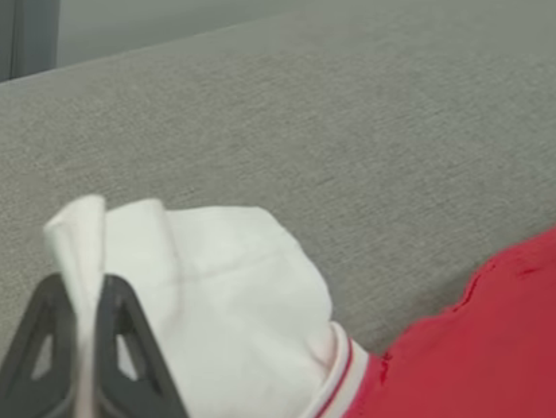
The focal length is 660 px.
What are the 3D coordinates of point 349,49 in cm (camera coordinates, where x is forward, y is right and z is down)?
(40.0, 3.7, -8.9)

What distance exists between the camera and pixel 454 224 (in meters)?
0.322

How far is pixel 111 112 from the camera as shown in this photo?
0.307 meters

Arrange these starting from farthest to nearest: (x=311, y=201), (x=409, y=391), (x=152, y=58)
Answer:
(x=152, y=58)
(x=311, y=201)
(x=409, y=391)

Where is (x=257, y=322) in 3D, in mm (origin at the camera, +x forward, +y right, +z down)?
(156, -4, 26)

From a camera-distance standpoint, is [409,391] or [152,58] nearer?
[409,391]

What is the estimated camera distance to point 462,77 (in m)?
0.406

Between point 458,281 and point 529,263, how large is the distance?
0.037m

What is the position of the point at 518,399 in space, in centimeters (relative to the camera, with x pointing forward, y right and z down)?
(27.3, 8.6, 7.1)

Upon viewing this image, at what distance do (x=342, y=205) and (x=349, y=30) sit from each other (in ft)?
0.497

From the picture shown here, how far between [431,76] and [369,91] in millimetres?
45

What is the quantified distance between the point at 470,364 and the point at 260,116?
5.63 inches

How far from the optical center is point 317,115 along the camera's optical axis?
13.59 inches

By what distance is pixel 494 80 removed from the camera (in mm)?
413

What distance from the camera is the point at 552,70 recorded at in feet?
1.440

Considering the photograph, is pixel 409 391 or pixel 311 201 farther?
pixel 311 201

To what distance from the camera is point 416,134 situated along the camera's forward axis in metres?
0.358

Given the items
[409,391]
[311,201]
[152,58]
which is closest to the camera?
[409,391]

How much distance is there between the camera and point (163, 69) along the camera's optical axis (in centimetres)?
34.4

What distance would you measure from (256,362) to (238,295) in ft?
0.052

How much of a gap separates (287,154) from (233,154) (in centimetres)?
2.6

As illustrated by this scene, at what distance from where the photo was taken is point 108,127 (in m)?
0.299
